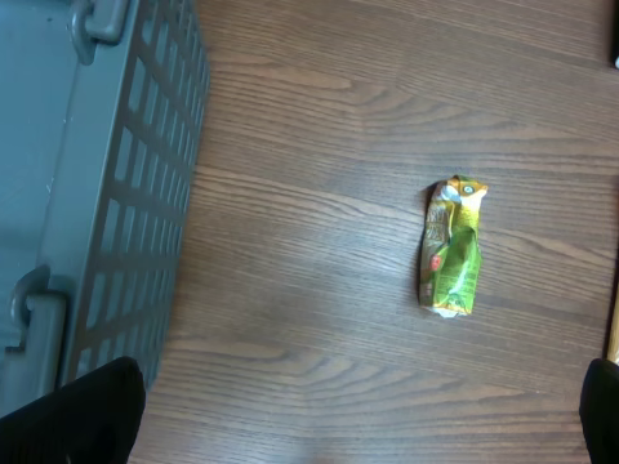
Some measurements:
**Please tell me how long the green snack packet is.**
Around 13.7 cm long.

**I'm about to grab the green snack packet. How wide is it?**
roughly 5.5 cm

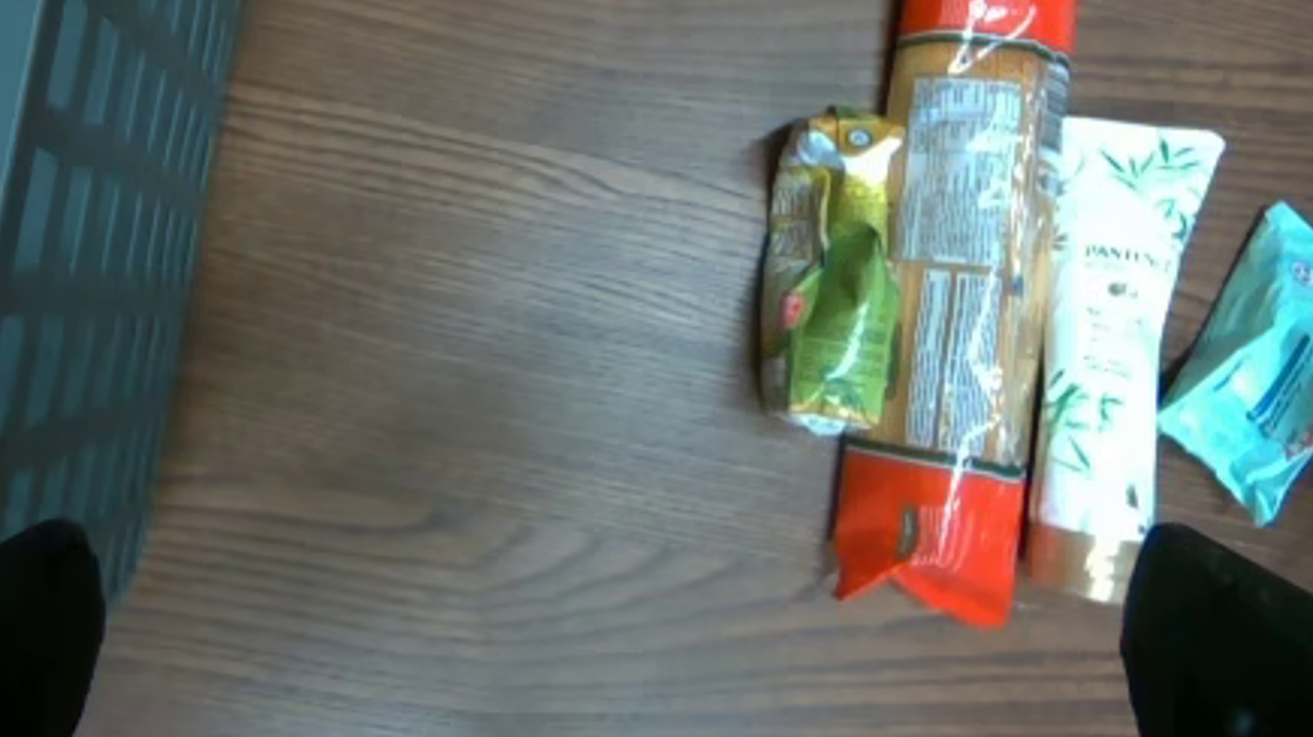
**Please tell me how long the packet located at (831,300) is.**
Around 12.8 cm long.

**I'm about to grab the packet located at (831,300). How wide is it?**
roughly 5.4 cm

